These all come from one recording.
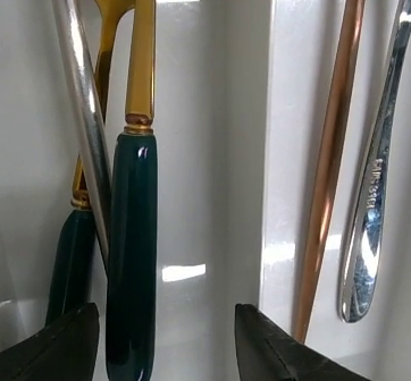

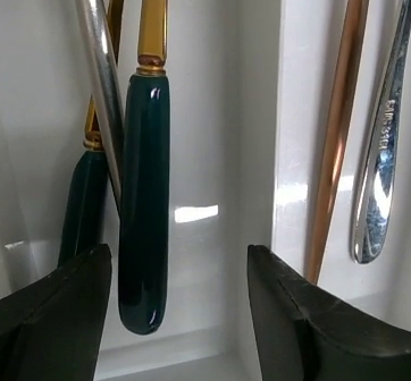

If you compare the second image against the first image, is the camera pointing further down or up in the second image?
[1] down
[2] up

[1]

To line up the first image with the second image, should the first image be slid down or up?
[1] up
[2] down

[1]

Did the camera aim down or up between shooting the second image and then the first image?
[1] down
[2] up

[2]

